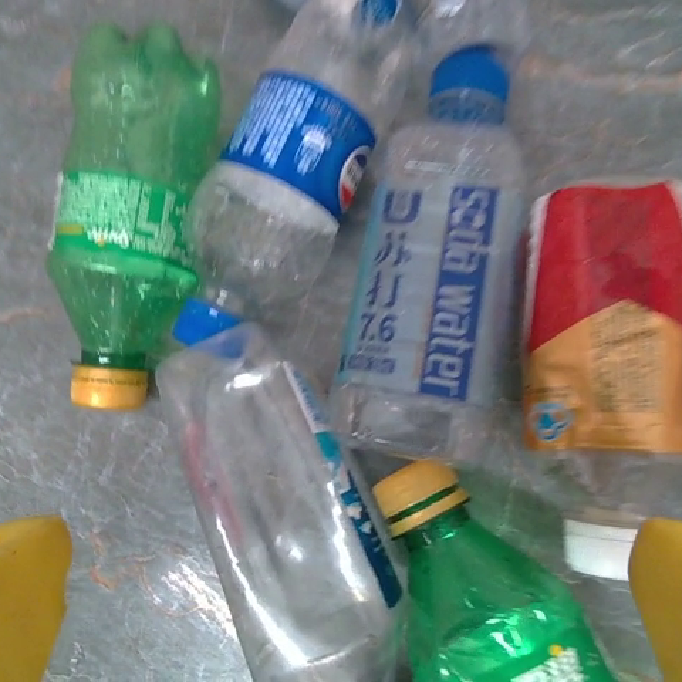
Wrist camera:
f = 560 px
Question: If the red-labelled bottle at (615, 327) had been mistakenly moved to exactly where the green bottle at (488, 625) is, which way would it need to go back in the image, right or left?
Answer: right

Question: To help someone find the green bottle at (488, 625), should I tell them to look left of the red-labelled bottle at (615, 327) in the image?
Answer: yes

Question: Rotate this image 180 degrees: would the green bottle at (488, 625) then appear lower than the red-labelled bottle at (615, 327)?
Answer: no

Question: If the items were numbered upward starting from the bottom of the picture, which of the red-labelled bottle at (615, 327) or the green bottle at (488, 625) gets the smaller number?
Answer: the green bottle

